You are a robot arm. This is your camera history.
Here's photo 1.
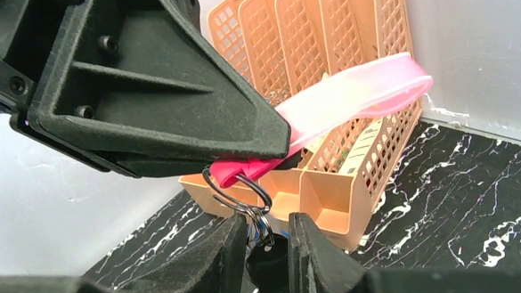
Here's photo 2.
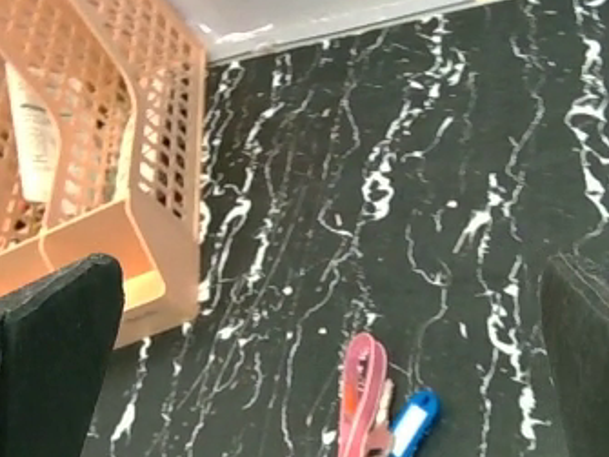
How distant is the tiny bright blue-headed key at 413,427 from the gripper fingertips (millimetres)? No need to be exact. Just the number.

297

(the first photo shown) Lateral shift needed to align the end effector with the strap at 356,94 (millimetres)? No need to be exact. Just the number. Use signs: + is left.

-34

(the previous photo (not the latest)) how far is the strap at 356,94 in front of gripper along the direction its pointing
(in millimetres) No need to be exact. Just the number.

22

